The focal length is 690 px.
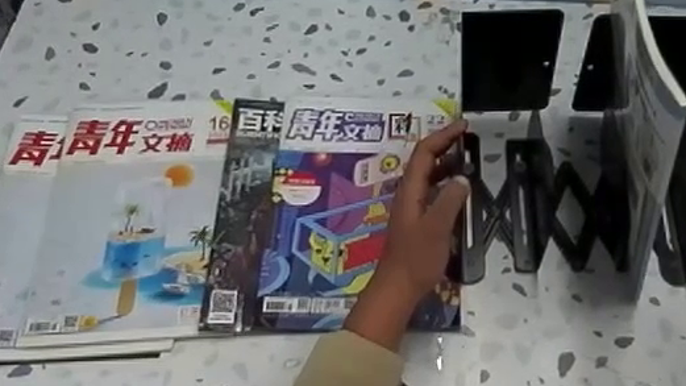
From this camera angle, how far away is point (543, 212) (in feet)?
2.20

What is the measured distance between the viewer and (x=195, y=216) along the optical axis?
2.307 ft

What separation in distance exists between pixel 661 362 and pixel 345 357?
0.29 m

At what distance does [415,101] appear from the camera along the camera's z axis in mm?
755

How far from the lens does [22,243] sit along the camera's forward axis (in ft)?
2.33

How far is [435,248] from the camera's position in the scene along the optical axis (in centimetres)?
52.4

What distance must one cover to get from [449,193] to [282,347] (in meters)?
0.23

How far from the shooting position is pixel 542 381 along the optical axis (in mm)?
592

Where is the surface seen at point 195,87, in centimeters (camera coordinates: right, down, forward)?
(-15.9, -11.6, 79.6)

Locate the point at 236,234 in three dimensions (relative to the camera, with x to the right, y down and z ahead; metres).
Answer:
(-0.099, 0.039, 0.688)

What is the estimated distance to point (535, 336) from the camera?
0.61 metres

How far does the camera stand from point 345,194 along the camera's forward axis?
2.298 feet

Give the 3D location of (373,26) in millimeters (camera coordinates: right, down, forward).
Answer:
(37, -198, 821)

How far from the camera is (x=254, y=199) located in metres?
0.71
